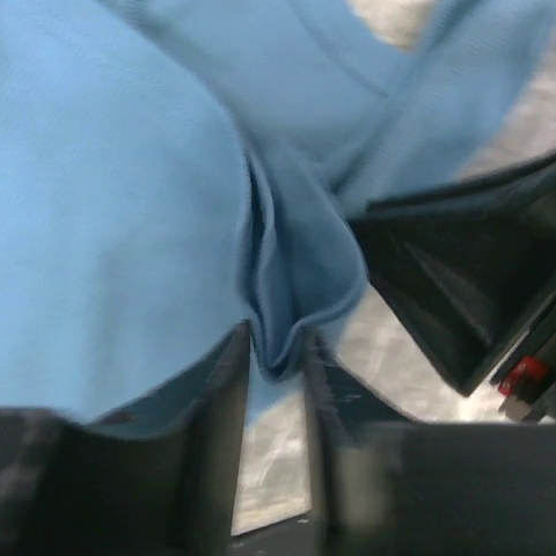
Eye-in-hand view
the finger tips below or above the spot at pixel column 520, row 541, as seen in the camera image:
Above
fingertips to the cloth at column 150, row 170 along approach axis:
47 mm
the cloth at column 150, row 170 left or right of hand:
Left
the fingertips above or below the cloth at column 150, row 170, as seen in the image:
Below
